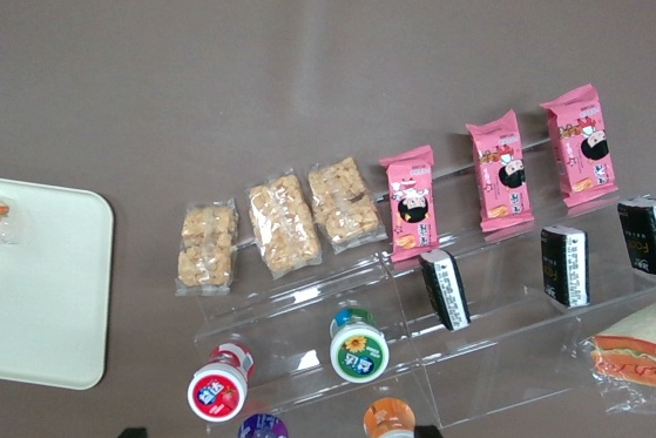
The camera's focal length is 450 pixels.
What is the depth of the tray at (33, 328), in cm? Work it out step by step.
Actual size ≈ 26.6 cm
Edges: (12, 379), (24, 182)
Size in the image = √((24 − 12)² + (379 − 182)²) = 197 px
Depth = focal length × actual size / size in the image = 450 × 26.6 / 197 = 60.8 cm
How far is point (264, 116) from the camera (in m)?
0.550
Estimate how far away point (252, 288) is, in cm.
58.4
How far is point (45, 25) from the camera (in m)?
0.534
